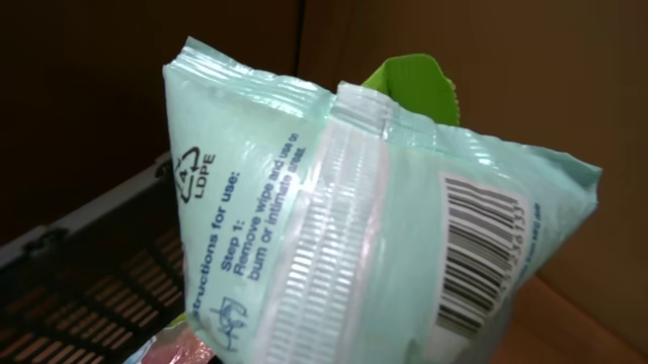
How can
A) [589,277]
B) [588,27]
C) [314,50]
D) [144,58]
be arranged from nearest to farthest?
[588,27], [144,58], [589,277], [314,50]

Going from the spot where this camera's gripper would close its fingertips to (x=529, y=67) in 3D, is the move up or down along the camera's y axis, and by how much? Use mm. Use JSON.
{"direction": "up", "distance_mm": 177}

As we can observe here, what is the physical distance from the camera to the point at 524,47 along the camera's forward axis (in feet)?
1.290

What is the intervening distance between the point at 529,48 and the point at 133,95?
535 millimetres

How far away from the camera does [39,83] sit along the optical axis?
1.279 feet

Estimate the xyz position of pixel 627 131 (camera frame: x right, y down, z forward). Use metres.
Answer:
(0.343, -0.058, 0.368)

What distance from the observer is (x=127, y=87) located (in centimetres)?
46.6

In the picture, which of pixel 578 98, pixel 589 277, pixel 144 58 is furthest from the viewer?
pixel 589 277

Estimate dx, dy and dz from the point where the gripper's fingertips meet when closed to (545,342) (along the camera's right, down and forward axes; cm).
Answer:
(35.5, 22.2, 42.5)

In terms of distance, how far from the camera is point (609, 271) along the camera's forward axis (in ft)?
1.555

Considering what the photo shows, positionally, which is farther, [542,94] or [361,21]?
[361,21]

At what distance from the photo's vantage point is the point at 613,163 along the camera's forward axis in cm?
39.5

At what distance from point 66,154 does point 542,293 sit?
0.781 meters

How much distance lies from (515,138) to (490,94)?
7.2cm

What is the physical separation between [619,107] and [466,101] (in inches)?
6.86

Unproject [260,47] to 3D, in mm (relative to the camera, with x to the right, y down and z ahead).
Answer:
(-115, -246, 592)

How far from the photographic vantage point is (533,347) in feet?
1.691

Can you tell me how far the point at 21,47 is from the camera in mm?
357

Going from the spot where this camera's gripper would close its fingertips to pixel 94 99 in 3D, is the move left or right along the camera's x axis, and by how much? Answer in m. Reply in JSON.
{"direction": "left", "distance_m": 0.314}

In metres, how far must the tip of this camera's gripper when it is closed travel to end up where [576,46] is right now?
0.425

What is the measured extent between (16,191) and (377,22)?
57.7 centimetres

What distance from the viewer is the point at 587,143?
40.2cm

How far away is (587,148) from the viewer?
405 mm

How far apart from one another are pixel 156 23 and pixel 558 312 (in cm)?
75.8

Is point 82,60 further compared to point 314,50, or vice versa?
point 314,50

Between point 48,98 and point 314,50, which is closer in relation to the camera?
point 48,98

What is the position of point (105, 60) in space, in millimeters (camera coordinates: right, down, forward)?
(-285, -160, 424)
